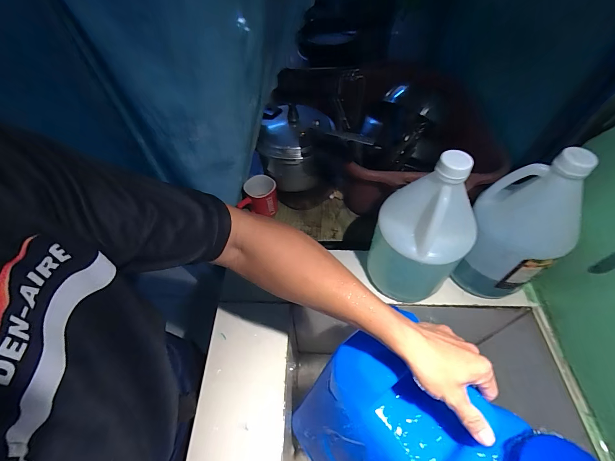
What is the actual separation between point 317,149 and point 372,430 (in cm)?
52.1

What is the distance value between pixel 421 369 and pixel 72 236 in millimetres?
330

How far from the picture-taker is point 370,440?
0.377 metres

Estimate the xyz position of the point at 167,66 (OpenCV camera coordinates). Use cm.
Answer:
(-22.7, -26.7, 48.1)

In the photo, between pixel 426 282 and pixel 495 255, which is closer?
pixel 495 255

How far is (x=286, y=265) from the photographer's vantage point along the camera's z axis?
317mm

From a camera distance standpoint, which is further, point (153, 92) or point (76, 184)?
point (153, 92)

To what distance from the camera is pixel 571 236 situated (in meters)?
0.419

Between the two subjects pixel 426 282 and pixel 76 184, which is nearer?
pixel 76 184

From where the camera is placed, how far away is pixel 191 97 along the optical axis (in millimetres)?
526

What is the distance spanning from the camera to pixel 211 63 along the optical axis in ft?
1.608

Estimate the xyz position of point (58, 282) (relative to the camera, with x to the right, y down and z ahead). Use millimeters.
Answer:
(-172, 36, 205)

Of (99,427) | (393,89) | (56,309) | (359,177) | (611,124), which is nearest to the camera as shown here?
(56,309)

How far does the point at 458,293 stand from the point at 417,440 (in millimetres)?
305

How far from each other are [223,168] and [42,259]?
46.6cm

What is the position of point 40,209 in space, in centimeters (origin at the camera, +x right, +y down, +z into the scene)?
(-16.9, -1.3, 18.7)

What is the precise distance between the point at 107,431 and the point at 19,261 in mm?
174

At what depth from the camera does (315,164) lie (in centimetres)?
69.5

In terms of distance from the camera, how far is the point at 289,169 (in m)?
0.708

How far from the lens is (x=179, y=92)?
516 mm

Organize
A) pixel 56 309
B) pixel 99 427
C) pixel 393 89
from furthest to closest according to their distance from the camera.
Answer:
pixel 393 89
pixel 99 427
pixel 56 309

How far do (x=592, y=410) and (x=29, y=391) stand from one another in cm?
70.2

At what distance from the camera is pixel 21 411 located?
0.175 metres
